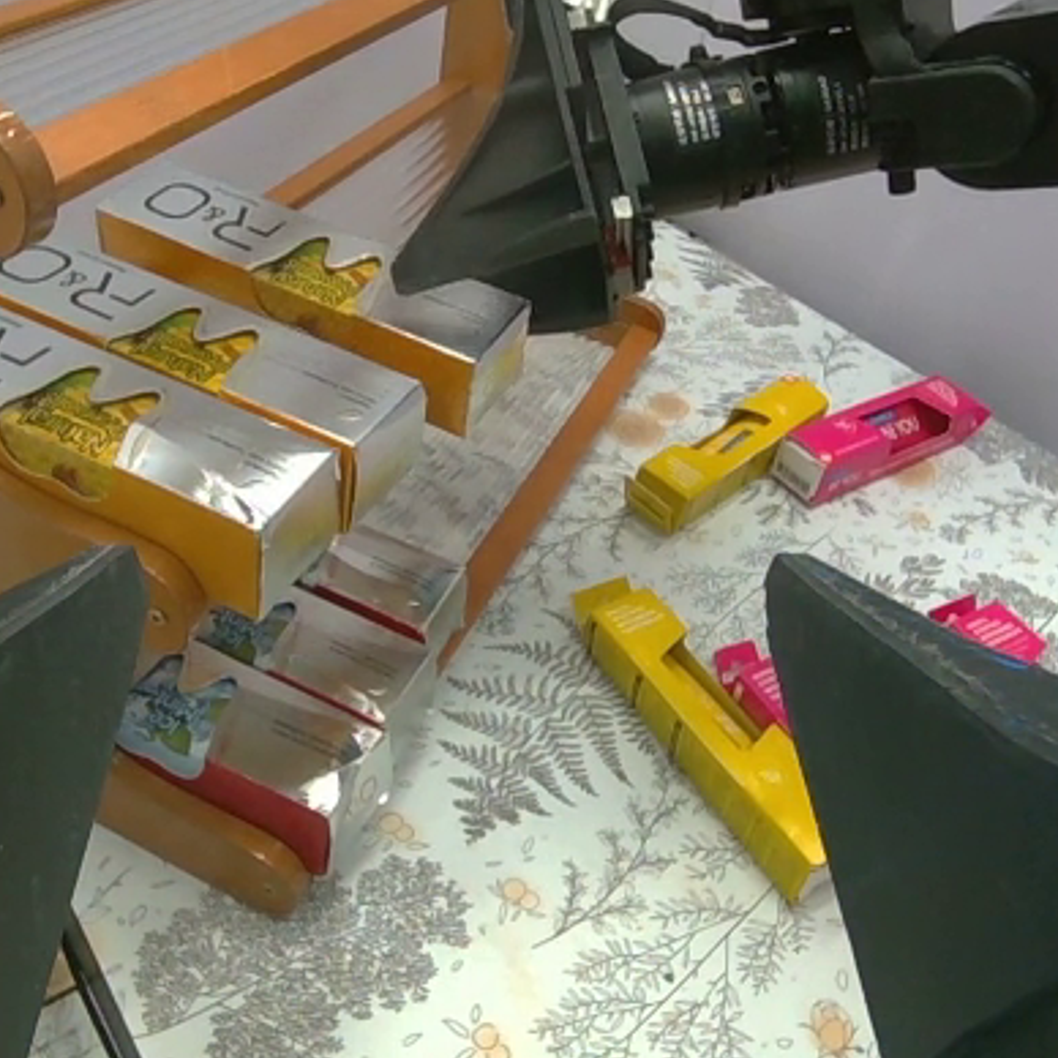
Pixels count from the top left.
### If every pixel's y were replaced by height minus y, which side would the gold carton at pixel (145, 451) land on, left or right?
left

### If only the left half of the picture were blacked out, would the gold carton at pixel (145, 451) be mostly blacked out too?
yes

